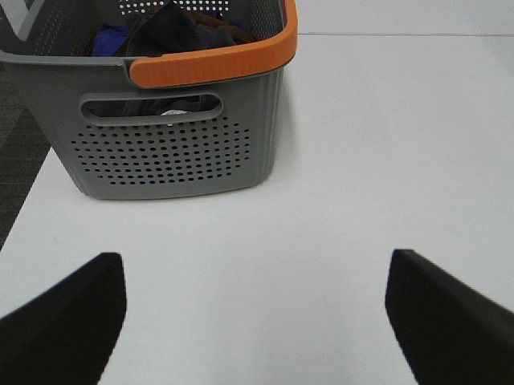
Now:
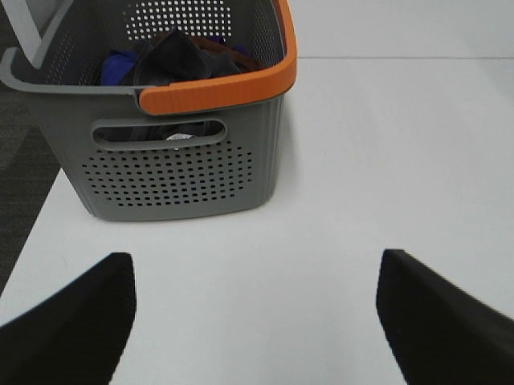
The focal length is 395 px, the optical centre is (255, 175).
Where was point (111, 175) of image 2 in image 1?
[101, 152]
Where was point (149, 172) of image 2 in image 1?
[142, 149]
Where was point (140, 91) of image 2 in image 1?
[130, 62]
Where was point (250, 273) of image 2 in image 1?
[247, 253]
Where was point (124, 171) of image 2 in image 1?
[115, 148]
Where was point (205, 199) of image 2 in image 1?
[200, 177]
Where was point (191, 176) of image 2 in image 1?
[186, 153]
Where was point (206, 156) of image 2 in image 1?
[201, 133]
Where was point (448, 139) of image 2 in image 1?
[451, 118]
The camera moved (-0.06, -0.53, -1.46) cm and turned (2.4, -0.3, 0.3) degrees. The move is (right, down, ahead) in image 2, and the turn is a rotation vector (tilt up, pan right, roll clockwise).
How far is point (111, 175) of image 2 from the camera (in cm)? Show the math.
Same point in image 1: (101, 152)
Lens distortion: small
Corrected for the turn = (101, 152) rotated by (-2.4, 0.3, -0.3) degrees = (104, 169)
Disparity in x = 104 − 111 = -7 px, too small to triangulate
Depth by eye ≈ 40.5 cm
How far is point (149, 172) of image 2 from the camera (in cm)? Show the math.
Same point in image 1: (142, 149)
Lens distortion: small
Corrected for the turn = (142, 149) rotated by (-2.4, 0.3, -0.3) degrees = (144, 166)
Disparity in y = 166 − 172 = -6 px, too small to triangulate
Depth by eye ≈ 40.7 cm
